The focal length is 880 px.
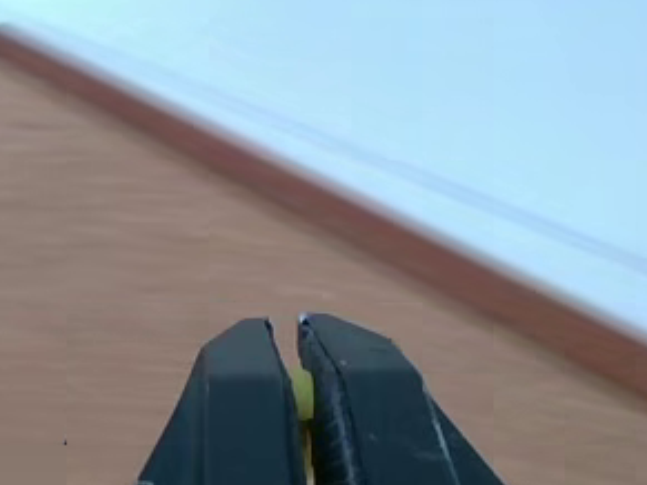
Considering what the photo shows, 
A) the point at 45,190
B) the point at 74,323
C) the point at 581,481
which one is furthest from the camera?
the point at 45,190

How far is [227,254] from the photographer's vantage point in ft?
0.797

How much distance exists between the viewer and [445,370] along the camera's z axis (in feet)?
0.695

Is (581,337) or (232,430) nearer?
(232,430)

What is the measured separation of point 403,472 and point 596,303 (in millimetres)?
207

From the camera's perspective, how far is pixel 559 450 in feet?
0.636

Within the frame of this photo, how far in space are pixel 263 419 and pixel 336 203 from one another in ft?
0.624

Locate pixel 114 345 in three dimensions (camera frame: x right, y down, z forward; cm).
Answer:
(-5.2, 2.6, 21.3)

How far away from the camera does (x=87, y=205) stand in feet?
0.852

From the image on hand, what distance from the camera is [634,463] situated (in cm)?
19.2

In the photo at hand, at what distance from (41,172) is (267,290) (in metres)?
0.094

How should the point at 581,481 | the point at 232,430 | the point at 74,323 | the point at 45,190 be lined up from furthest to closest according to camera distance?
the point at 45,190, the point at 74,323, the point at 581,481, the point at 232,430

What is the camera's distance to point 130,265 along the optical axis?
9.36 inches

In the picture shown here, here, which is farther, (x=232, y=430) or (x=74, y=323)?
(x=74, y=323)

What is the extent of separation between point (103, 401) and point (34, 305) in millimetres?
41

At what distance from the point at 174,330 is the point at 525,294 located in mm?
89

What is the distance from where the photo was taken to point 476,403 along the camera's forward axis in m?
0.204

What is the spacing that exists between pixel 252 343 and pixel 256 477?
0.021 m

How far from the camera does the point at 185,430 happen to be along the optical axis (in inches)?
2.93

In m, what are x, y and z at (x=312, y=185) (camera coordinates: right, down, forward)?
(-0.004, -0.017, 0.266)

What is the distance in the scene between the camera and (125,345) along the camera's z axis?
0.213 metres

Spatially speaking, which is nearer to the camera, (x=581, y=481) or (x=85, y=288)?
(x=581, y=481)

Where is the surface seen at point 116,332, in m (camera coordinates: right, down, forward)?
(-0.052, 0.023, 0.217)
